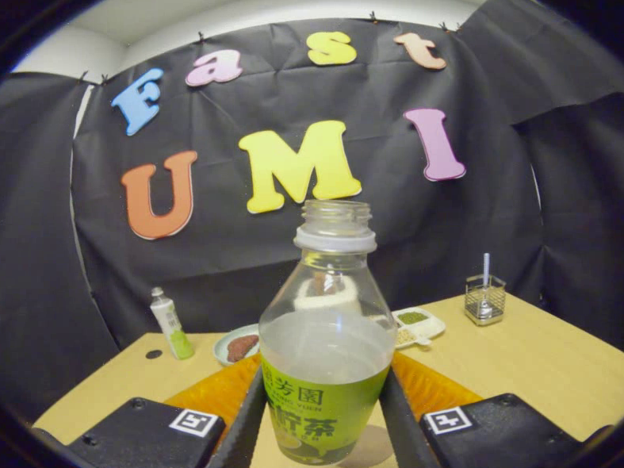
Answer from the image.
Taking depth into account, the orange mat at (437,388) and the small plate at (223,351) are 54.3 cm apart.
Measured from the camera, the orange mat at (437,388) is 8.2 cm away.
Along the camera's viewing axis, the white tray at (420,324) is 50.1 cm out.
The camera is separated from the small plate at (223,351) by 50.1 cm.
